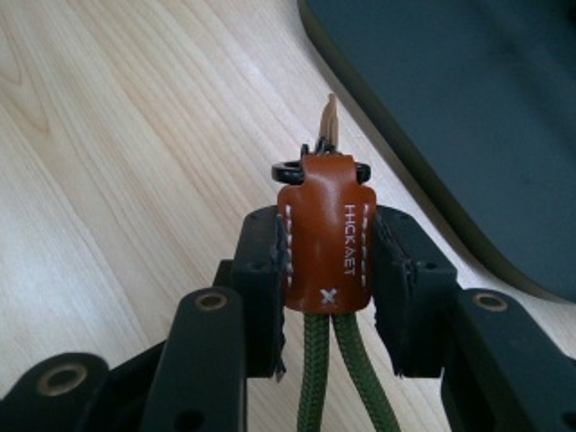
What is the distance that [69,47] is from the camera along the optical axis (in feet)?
0.828

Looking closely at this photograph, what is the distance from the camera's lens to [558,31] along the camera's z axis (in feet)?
0.763

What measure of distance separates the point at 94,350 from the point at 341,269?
19.2cm

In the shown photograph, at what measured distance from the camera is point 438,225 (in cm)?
21.8

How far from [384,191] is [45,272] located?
203 mm

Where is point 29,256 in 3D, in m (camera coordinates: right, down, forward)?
(-0.153, 0.024, 0.231)

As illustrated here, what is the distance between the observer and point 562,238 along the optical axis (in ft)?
0.697

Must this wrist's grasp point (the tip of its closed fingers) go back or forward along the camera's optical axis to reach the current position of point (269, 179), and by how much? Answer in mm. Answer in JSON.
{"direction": "forward", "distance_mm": 117}

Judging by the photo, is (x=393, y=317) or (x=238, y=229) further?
(x=238, y=229)

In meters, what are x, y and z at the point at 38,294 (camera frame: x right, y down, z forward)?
(-0.145, 0.046, 0.227)

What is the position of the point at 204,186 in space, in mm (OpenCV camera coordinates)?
(-49, -17, 231)

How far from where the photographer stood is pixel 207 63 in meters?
0.244

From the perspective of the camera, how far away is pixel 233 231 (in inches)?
8.88

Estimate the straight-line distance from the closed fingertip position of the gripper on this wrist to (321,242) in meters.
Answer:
0.029

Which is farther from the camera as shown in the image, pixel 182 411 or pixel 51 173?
pixel 51 173

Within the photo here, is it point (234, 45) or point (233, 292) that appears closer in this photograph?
point (233, 292)

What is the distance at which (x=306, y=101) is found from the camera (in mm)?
236

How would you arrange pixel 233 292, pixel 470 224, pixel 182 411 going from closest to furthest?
pixel 182 411, pixel 233 292, pixel 470 224

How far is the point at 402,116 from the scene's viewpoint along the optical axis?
0.754ft

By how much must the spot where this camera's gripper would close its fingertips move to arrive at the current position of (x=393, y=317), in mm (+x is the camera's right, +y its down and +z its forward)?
(11, 11, -36)

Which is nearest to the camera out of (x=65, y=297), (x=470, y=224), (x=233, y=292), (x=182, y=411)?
(x=182, y=411)

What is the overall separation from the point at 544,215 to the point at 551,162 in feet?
0.101

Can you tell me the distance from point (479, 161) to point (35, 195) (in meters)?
0.264

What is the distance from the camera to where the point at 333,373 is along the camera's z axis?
209 millimetres

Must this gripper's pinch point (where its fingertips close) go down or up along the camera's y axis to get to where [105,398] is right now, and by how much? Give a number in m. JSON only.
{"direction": "down", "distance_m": 0.018}

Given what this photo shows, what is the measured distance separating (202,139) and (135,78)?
6.1 centimetres

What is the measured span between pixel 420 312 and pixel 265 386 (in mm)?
162
